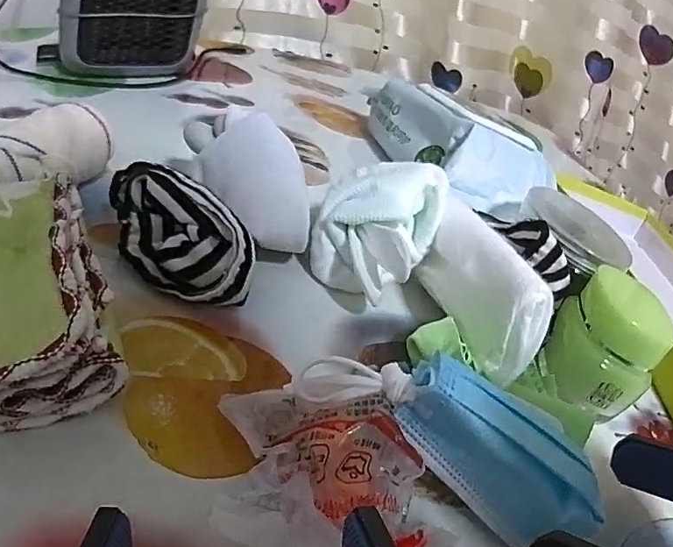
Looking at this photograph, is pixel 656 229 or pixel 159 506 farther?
pixel 656 229

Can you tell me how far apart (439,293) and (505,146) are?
14.3cm

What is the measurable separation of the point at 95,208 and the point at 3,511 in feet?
0.545

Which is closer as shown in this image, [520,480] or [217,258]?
[520,480]

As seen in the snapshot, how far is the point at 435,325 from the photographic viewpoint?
0.225 m

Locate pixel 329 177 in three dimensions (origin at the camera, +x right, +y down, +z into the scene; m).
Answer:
(-0.004, -0.063, 0.352)

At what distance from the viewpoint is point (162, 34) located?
40.0cm

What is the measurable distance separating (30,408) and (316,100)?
0.403 m

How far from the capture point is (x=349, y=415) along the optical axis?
162 mm

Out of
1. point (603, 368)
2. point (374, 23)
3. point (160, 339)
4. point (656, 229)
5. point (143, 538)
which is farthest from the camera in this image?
point (374, 23)

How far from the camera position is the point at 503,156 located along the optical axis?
1.081 feet

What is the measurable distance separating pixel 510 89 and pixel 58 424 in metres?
0.768

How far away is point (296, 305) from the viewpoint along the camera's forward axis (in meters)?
0.237

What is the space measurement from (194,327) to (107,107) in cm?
23.4

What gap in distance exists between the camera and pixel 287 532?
0.436 feet

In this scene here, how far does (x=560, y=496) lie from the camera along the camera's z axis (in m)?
0.155

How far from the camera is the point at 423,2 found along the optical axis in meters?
0.651

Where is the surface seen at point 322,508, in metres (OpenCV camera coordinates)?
(-0.003, 0.067, 0.145)

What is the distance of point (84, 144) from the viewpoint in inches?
9.40

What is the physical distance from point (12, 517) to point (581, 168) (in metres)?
0.669

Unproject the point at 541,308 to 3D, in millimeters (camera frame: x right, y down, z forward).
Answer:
(79, 10, 196)

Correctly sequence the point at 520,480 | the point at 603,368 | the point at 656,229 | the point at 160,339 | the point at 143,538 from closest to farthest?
the point at 143,538
the point at 520,480
the point at 160,339
the point at 603,368
the point at 656,229

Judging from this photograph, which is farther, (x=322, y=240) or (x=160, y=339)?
(x=322, y=240)
